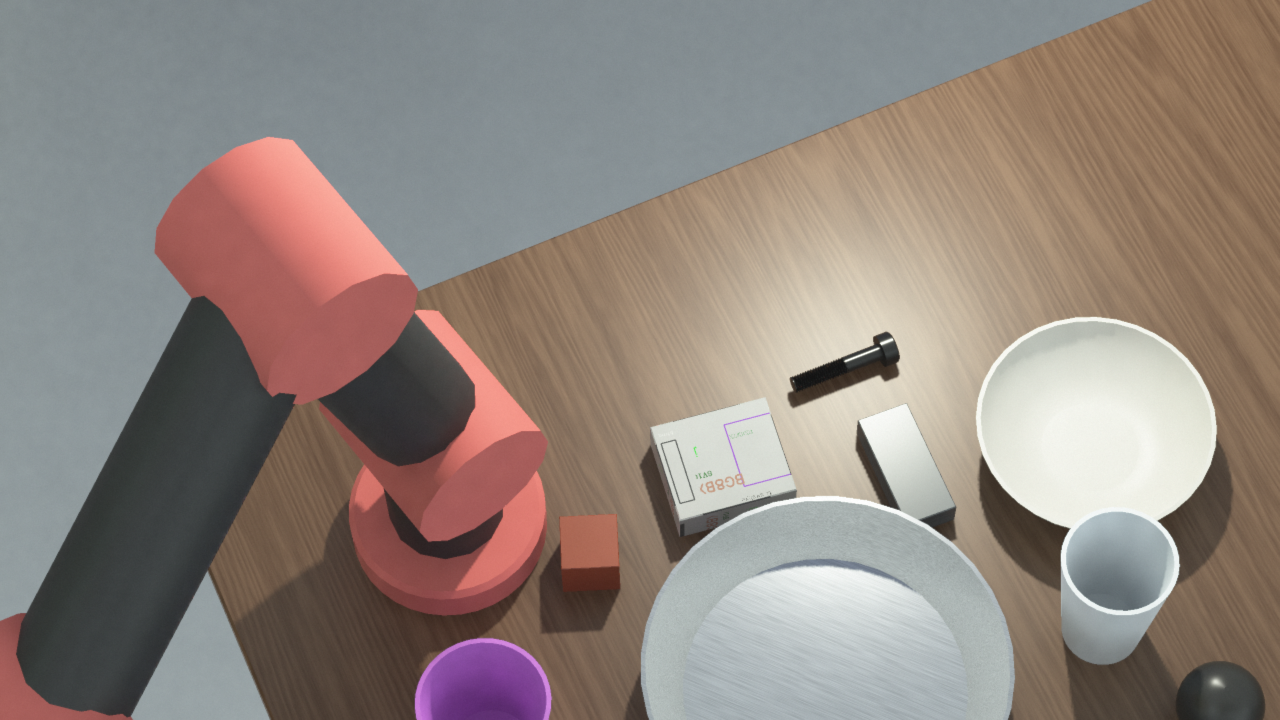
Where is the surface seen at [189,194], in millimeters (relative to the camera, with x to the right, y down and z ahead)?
(-242, -89, 1744)

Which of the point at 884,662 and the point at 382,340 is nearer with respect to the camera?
the point at 382,340

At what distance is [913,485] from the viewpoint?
2170 millimetres

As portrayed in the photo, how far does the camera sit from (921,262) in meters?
2.271

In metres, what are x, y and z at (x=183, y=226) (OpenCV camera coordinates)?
(-0.245, -0.072, 1.746)

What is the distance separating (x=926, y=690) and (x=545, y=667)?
0.250 meters

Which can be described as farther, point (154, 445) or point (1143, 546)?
point (1143, 546)

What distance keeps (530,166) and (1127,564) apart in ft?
4.532

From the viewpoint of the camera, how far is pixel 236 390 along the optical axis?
5.696 feet

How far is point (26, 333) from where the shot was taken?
3300 mm

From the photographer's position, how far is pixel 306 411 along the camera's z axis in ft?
7.303

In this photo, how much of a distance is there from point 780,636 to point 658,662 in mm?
89

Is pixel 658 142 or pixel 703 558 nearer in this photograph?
pixel 703 558

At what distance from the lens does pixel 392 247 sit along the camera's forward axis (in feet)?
10.955

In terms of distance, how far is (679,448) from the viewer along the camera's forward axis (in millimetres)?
2178

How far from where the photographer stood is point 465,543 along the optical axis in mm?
2121

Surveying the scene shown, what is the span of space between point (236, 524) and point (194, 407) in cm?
46.2
